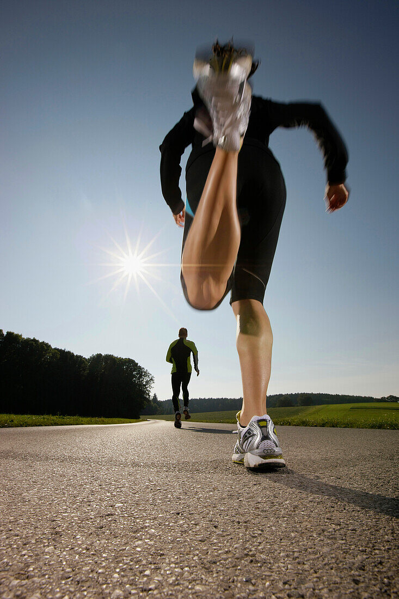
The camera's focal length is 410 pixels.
Along its longest axis, how long is the black long-sleeve top?
0.74 m.
how long is the thing, the foreground runner at (238, 215)
Best guess, 1.54 m.
